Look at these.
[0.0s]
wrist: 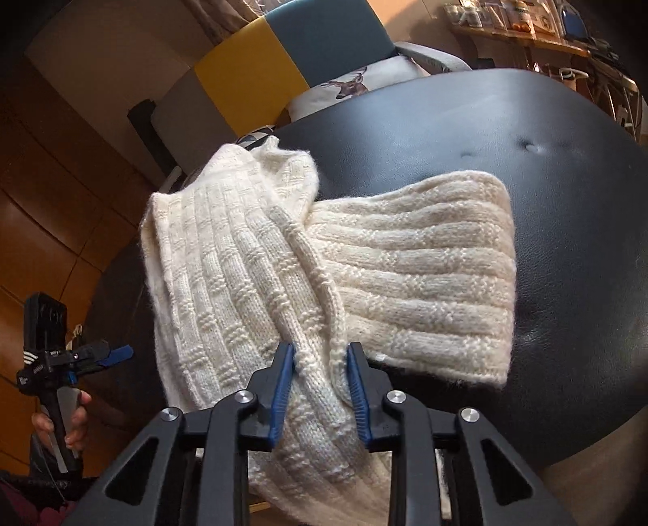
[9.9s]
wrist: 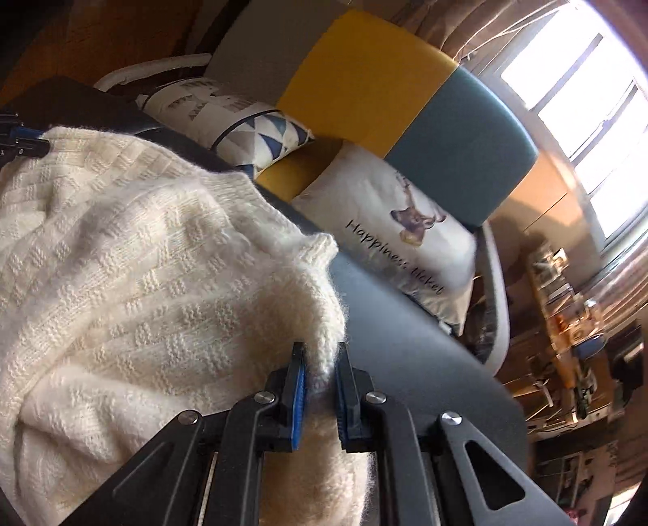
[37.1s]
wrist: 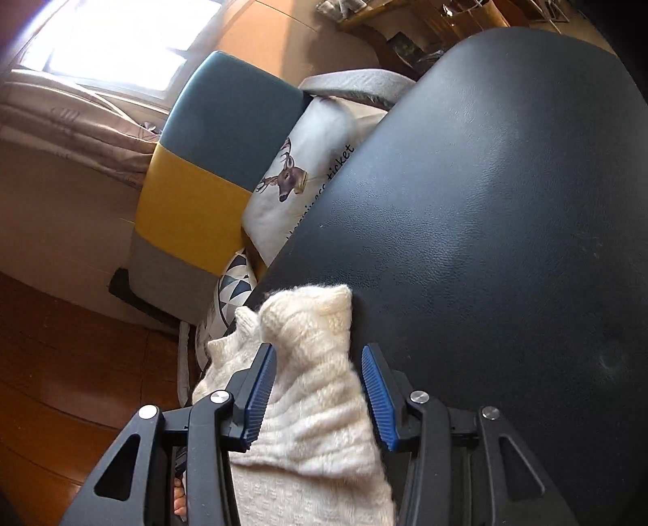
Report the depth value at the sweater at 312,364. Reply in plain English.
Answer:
From the lens, the sweater at 312,364 is about 17.9 cm away.
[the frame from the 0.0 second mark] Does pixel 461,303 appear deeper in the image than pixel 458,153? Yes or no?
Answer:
no
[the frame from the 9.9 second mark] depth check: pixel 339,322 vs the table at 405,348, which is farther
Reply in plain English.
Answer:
For pixel 339,322 versus the table at 405,348, the deeper object is the table at 405,348.
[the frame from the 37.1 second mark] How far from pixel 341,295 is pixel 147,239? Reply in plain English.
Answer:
The distance from pixel 147,239 to pixel 341,295 is 96.3 cm.
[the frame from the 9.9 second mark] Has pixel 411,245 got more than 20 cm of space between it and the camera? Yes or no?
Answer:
yes
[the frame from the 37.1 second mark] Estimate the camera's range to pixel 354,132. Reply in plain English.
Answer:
Pixel 354,132 has a depth from the camera of 47.4 cm.
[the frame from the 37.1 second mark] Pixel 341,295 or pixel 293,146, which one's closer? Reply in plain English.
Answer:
Checking pixel 293,146 against pixel 341,295, the one with less depth is pixel 341,295.
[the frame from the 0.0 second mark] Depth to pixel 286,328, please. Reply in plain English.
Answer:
Pixel 286,328 is at a depth of 12.2 cm.
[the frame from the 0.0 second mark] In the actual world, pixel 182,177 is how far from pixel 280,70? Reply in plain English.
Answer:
The distance separating pixel 182,177 and pixel 280,70 is roughly 71.7 cm.
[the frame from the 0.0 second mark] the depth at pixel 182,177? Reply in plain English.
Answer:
The camera is separated from pixel 182,177 by 105.1 cm.
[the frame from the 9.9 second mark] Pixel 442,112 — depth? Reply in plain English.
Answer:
The distance between the lens and pixel 442,112 is 52.1 cm.
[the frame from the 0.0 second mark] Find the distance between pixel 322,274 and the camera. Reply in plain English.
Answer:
Judging by eye, pixel 322,274 is 13.1 cm from the camera.
